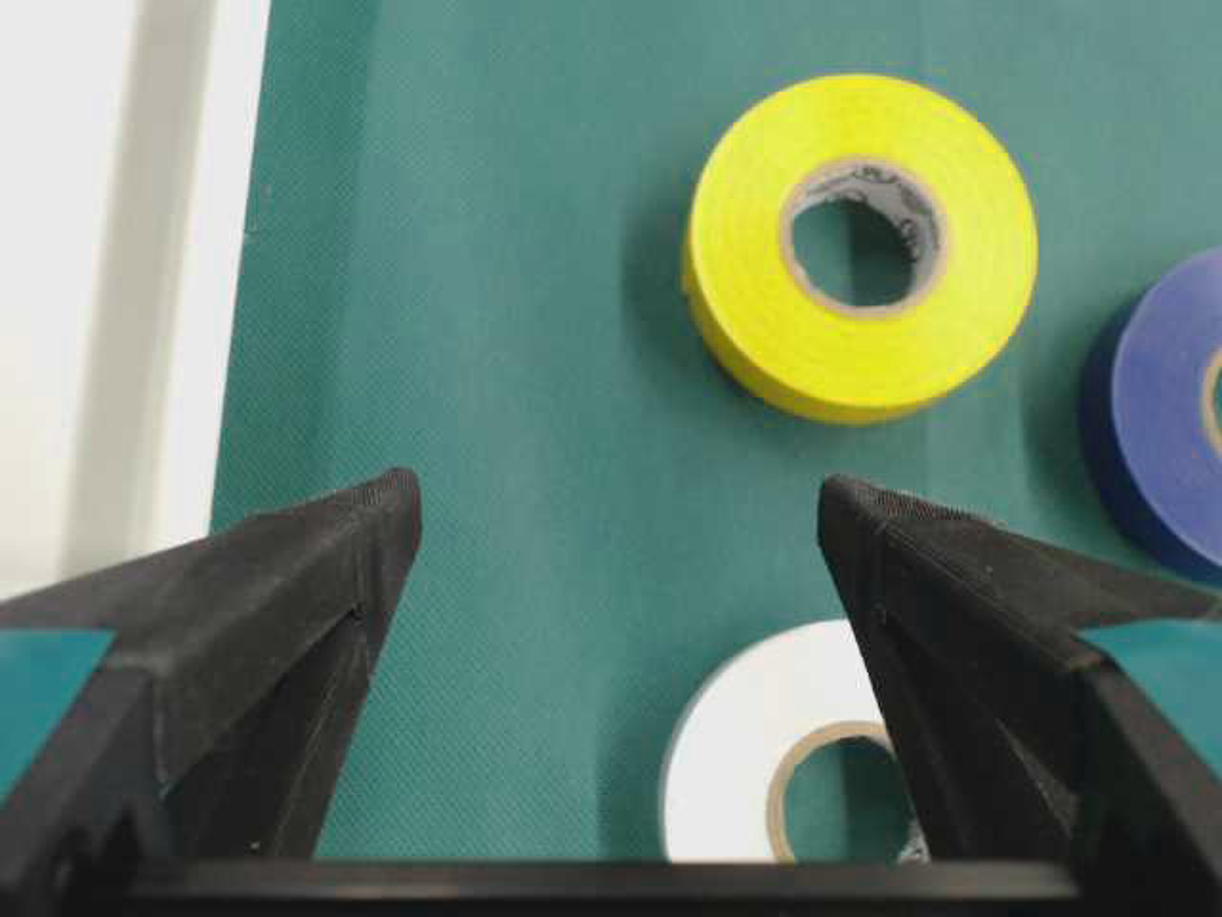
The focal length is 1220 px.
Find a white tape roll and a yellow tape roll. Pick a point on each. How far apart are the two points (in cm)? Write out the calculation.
White tape roll: at (795, 696), depth ≈ 23.9 cm
Yellow tape roll: at (881, 142), depth ≈ 26.2 cm
Offset in the image plane ≈ 11.7 cm
Depth offset = 26.2 − 23.9 = 2.3 cm
Straight-line distance = √(offset in the image plane² + depth offset²) = √(11.7² + 2.3²) = 11.9 cm
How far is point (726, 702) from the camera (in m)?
0.238
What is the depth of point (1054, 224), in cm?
28.0
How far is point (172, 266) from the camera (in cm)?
26.6
